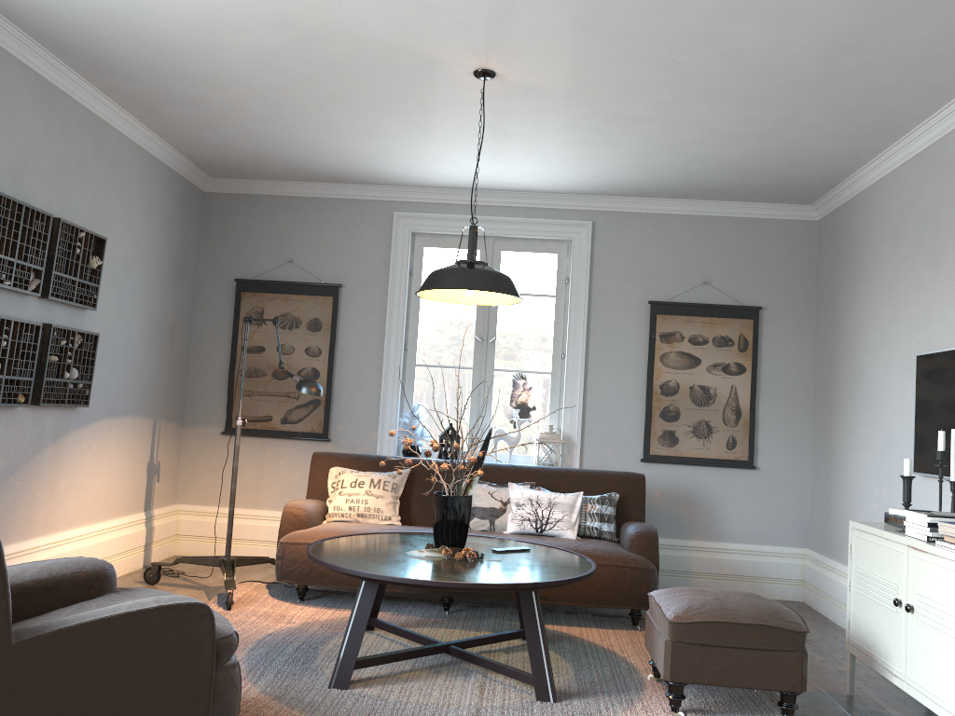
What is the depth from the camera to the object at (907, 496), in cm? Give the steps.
Edges: (905, 458), (904, 526)
Actual size across the view ≈ 27.9 cm
Size in pixels = √((905 - 904)² + (526 - 458)²) = 68 px
Focal length ≈ 830 px
Depth = focal length · actual size / size in pixels = 830 · 27.9 / 68 = 340.5 cm
